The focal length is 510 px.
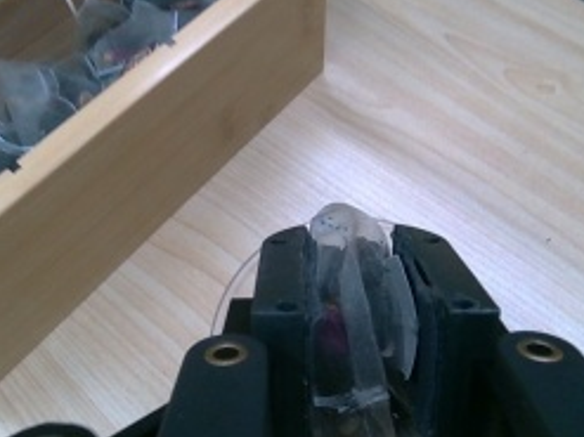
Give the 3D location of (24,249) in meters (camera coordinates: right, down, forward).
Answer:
(-0.091, 0.011, 0.177)

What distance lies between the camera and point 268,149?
257 millimetres

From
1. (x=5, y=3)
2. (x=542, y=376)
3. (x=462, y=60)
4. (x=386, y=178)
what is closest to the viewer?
(x=542, y=376)

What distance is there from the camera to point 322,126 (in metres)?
0.26

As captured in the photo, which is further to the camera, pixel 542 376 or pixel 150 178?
pixel 150 178

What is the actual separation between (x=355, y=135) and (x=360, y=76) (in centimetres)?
3.9

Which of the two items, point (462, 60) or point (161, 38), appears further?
point (462, 60)

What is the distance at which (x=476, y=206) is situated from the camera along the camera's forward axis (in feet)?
0.79

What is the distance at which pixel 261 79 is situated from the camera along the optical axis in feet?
0.77

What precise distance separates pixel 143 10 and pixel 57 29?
42 millimetres

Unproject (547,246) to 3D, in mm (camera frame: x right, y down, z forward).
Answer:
(117, 13, 230)

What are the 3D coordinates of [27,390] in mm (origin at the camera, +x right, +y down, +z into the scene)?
(-107, 70, 207)

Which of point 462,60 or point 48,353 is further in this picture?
point 462,60

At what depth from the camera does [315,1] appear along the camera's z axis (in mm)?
232

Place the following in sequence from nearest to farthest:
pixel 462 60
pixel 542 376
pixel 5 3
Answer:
pixel 542 376, pixel 5 3, pixel 462 60

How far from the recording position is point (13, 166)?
0.545 feet

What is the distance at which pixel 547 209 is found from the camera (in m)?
0.24

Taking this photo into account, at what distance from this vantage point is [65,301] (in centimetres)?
21.3

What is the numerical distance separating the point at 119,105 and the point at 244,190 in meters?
0.08

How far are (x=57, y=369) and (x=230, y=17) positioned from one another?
0.513ft

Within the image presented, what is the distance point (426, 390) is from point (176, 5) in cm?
19.6

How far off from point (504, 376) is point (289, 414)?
0.03 metres

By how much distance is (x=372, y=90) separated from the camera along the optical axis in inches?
10.71
